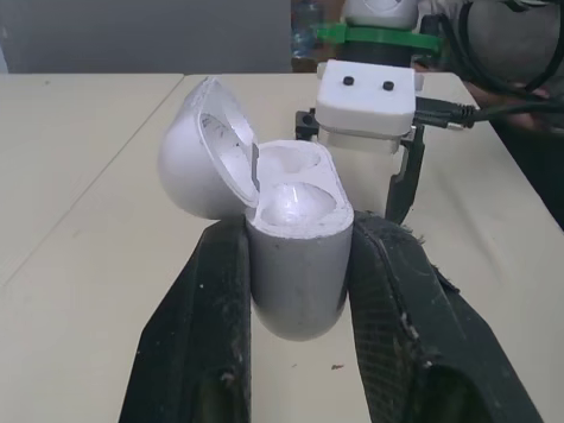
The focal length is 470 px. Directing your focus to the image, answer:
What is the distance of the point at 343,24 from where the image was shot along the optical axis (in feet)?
0.888

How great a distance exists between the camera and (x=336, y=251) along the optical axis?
84mm

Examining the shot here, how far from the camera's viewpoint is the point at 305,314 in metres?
0.090

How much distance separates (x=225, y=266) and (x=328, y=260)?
0.020 meters

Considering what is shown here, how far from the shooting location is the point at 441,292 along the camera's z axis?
0.223 ft

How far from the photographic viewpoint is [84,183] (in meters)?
0.414

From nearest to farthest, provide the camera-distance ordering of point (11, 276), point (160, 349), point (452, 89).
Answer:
point (160, 349) → point (11, 276) → point (452, 89)

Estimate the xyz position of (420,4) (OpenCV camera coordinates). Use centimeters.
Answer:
(8.5, -12.8, 28.4)

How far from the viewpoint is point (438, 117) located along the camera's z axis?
25.9 centimetres

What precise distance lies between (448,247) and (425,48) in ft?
0.451

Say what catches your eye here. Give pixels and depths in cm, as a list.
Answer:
- white earbud case (296, 275): 8.4 cm
- case lid (195, 149): 8.5 cm

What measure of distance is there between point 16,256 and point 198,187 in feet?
1.009

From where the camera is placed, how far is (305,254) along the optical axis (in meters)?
0.082

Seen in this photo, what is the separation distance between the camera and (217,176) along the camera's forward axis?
0.085 metres

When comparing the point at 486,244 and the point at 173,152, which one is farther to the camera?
the point at 486,244

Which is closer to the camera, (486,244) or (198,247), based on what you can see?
(198,247)

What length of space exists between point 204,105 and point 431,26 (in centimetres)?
22.9

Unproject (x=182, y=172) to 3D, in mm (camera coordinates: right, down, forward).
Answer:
(-19, -7, 86)
